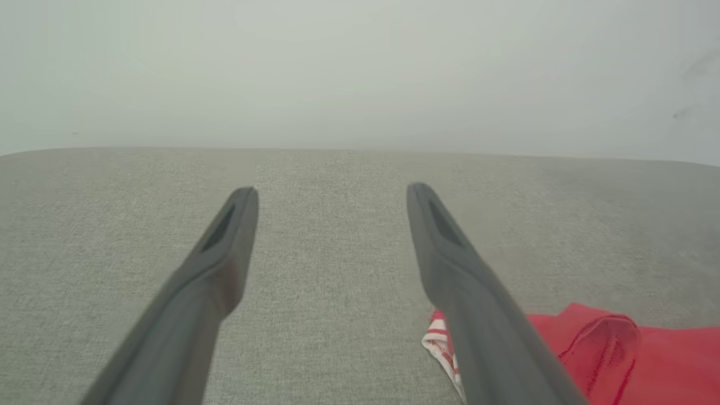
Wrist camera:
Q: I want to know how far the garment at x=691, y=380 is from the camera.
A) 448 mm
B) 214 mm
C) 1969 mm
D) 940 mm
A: B
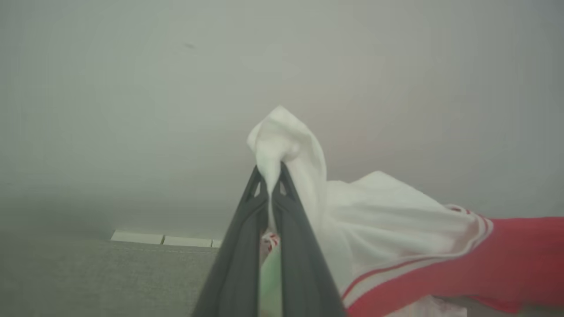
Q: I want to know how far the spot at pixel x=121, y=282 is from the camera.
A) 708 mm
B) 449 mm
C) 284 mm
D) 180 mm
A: D
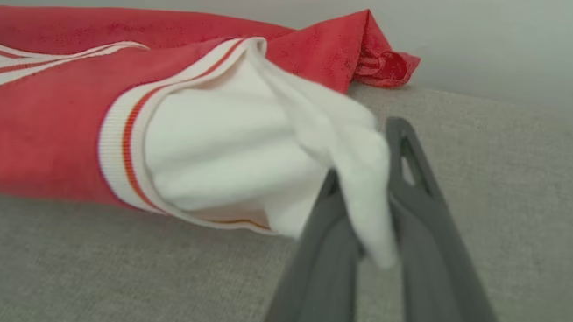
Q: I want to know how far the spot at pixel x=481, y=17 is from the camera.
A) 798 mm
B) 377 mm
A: B
